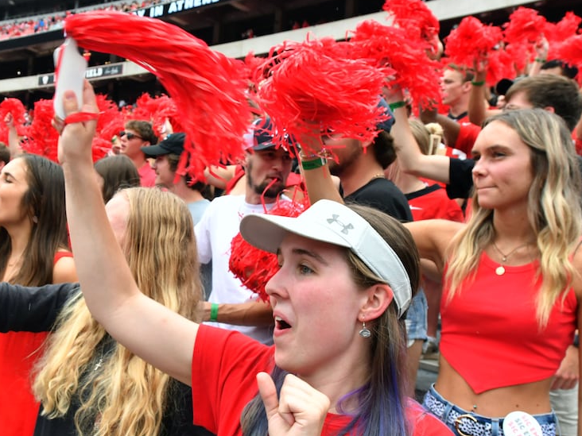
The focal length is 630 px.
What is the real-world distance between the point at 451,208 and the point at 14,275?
268 cm

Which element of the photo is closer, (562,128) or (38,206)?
(562,128)

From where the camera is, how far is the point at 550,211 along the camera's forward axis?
6.99 ft

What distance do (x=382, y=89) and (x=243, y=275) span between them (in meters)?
0.91

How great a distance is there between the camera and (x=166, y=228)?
208 centimetres

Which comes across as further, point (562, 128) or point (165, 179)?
point (165, 179)

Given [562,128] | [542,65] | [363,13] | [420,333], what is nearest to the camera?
[562,128]

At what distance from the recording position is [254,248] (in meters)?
2.53

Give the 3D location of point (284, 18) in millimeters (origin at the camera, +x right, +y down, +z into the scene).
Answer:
(-352, -8456, 27171)

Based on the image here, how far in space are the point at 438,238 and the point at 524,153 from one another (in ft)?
1.51

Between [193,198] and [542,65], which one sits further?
[542,65]

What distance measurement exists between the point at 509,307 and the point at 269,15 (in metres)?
27.2

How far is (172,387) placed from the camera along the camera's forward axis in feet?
6.11

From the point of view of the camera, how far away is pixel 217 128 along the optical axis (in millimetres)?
1441

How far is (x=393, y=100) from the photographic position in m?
2.92

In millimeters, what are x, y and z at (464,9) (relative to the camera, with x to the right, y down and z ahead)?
(5359, -6508, 20672)

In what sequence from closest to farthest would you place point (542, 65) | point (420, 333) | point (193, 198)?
point (420, 333)
point (193, 198)
point (542, 65)

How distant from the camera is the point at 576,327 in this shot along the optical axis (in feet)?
6.95

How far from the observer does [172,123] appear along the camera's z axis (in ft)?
20.2

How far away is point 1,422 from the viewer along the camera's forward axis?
229cm

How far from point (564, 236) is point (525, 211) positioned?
166mm

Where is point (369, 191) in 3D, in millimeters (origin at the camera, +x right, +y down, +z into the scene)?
(324, -110, 2738)

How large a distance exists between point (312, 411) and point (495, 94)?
945 centimetres
